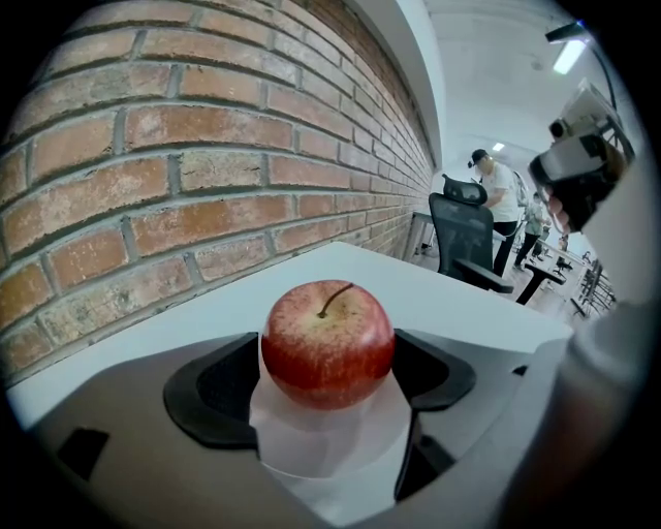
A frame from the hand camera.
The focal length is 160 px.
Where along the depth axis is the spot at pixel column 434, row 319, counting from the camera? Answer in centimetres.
Approximately 16.2 cm.
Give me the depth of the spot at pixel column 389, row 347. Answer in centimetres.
Approximately 8.1 cm.
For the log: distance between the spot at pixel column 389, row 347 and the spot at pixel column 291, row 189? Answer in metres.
Approximately 0.258 m.
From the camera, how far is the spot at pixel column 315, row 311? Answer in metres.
Approximately 0.088 m.
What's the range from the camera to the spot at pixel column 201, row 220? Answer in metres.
Approximately 0.155 m.
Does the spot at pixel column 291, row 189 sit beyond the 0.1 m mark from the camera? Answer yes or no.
Yes.
